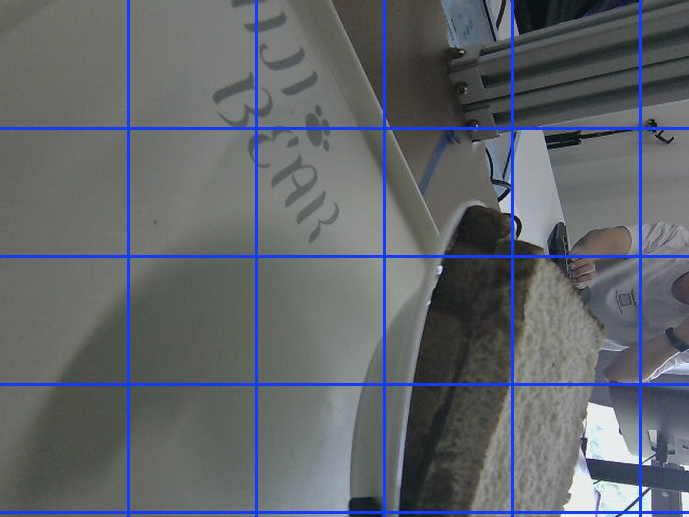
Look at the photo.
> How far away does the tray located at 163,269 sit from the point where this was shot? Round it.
0.15 m
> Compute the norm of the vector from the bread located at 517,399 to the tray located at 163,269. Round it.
0.11 m
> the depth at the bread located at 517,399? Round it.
0.14 m
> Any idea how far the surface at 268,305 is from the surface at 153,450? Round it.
0.07 m
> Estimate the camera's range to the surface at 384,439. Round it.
0.14 m
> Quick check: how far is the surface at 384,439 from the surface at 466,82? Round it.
0.31 m
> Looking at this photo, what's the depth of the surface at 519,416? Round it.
0.14 m
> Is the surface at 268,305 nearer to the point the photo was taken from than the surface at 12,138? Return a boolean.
False
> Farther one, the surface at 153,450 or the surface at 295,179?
The surface at 295,179
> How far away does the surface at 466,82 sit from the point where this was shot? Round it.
0.38 m
